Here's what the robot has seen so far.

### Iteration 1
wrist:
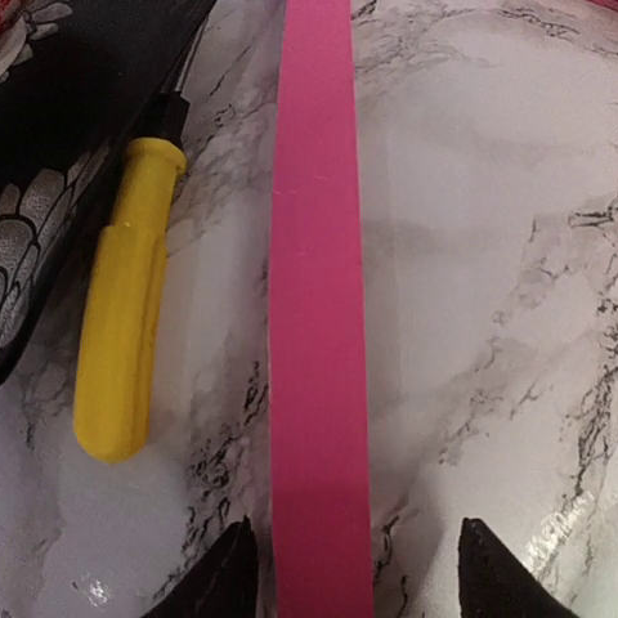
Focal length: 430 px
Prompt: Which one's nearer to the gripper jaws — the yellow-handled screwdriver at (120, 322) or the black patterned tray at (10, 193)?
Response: The yellow-handled screwdriver.


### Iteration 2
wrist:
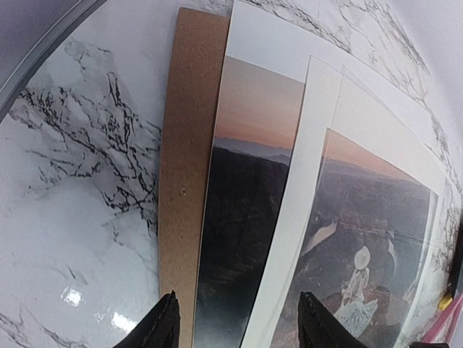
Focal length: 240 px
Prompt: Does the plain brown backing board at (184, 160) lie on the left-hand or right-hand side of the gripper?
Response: Left.


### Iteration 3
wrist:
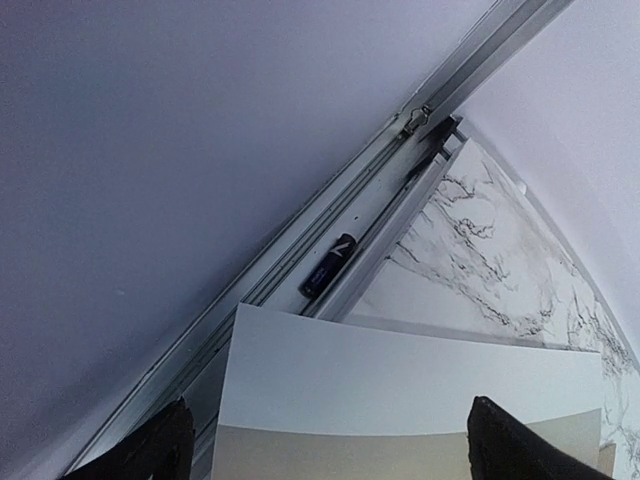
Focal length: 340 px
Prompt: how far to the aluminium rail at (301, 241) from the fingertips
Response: 125 mm.

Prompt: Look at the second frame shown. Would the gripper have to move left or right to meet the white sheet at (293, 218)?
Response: Right.

